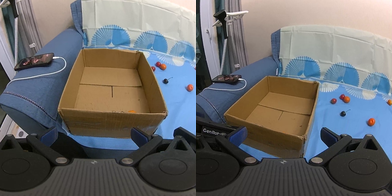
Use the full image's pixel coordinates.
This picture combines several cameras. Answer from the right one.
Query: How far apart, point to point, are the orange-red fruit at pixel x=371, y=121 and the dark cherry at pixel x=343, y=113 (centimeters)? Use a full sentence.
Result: The Euclidean distance from the orange-red fruit at pixel x=371, y=121 to the dark cherry at pixel x=343, y=113 measures 15.6 centimeters.
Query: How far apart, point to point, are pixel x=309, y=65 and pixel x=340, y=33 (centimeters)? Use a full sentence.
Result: The Euclidean distance from pixel x=309, y=65 to pixel x=340, y=33 measures 34.8 centimeters.
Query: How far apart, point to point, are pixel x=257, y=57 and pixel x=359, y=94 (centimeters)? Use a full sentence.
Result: The Euclidean distance from pixel x=257, y=57 to pixel x=359, y=94 measures 103.9 centimeters.
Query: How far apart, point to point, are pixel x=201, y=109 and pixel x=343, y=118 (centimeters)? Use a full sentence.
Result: The Euclidean distance from pixel x=201, y=109 to pixel x=343, y=118 measures 63.4 centimeters.
